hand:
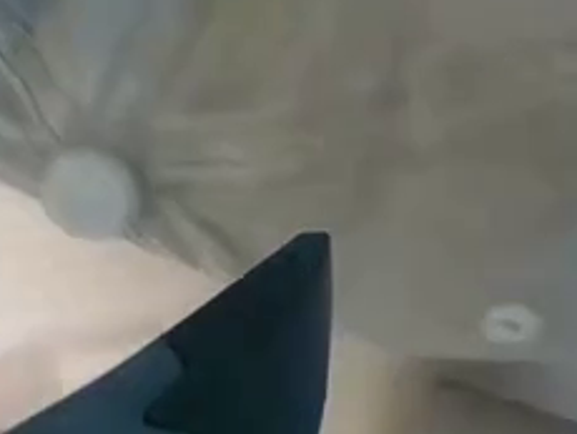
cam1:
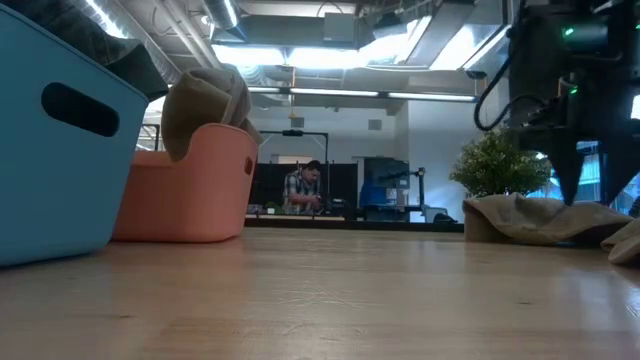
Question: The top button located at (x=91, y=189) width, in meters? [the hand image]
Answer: Approx. 0.016 metres

